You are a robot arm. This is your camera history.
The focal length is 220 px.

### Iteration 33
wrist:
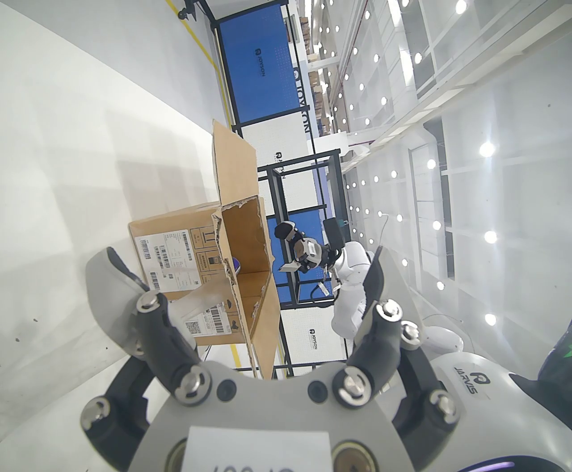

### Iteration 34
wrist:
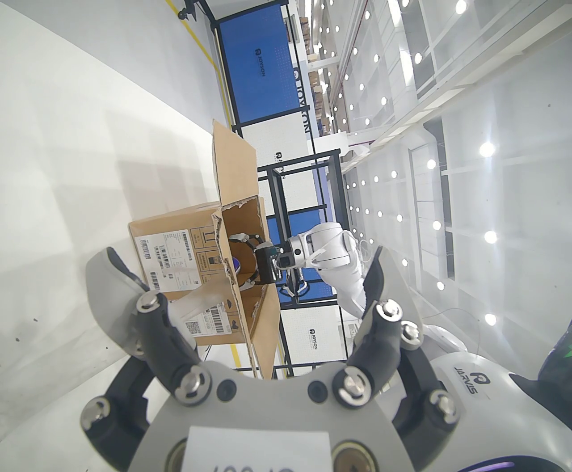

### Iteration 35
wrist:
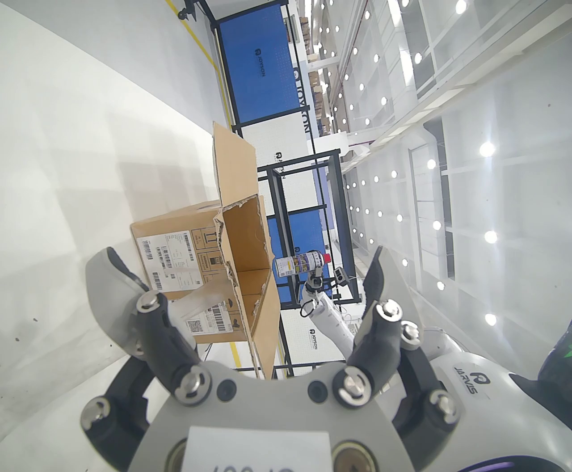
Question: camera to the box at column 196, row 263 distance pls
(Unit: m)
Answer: Close to 0.34m.

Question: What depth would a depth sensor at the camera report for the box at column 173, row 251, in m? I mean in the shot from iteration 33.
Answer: Depth: 0.34m.

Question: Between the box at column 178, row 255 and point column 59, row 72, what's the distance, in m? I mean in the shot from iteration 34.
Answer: ~0.29m

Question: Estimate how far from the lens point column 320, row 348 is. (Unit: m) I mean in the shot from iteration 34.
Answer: About 3.51m.

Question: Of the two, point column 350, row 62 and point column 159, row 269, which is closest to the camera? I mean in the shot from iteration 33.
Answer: Closer: point column 159, row 269

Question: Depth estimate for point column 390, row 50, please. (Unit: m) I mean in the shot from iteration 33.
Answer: 3.77m.

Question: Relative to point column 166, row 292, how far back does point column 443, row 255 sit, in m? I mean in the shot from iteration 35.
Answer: By about 3.95m.

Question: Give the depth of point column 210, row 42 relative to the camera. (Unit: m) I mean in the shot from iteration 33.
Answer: It's roughly 2.75m from the lens.

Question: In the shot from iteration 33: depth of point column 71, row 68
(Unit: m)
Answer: Around 0.26m.

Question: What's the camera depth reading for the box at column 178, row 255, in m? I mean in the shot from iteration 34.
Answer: Somewhere near 0.34m.

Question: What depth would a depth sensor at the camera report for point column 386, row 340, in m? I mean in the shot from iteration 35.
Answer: 0.07m.

